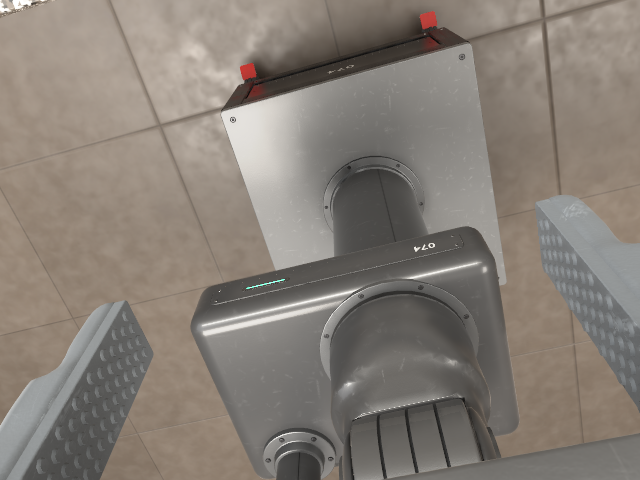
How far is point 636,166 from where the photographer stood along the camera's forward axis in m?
1.383

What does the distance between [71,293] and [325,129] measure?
0.933 metres

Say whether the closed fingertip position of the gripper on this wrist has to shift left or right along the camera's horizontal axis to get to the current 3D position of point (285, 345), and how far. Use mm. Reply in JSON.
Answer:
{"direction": "left", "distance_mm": 41}

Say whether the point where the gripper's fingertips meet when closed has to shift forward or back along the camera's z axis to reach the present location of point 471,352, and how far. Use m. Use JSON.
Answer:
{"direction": "forward", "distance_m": 0.389}

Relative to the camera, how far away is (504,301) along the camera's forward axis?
1559mm

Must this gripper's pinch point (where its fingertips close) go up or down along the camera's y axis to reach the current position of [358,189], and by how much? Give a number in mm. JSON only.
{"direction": "up", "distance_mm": 99}

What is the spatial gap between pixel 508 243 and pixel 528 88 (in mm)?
399

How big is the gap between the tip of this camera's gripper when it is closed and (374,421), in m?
0.338

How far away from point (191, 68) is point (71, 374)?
4.116 ft

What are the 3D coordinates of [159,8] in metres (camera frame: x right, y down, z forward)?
(-0.348, -0.503, 1.233)

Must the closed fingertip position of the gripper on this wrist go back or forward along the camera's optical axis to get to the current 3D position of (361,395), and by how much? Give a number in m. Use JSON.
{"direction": "forward", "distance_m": 0.356}

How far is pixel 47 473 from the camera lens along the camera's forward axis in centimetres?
11.0

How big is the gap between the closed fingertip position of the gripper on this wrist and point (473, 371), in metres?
0.395

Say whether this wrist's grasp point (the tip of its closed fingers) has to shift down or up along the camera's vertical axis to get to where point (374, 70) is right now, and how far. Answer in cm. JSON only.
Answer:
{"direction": "up", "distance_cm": 30.9}

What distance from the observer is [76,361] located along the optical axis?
13.4cm

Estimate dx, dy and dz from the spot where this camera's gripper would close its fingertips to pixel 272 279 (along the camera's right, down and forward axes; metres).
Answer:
(-0.057, 0.033, 0.491)

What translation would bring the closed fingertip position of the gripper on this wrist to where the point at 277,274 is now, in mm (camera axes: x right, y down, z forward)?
(-52, 28, 499)

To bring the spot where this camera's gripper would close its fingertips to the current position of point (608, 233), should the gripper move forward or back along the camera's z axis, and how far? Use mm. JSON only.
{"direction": "back", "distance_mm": 33}

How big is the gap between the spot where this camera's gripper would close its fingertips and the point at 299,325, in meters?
0.463

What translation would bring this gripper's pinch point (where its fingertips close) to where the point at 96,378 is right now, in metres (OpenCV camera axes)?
(-0.055, 0.021, -0.020)
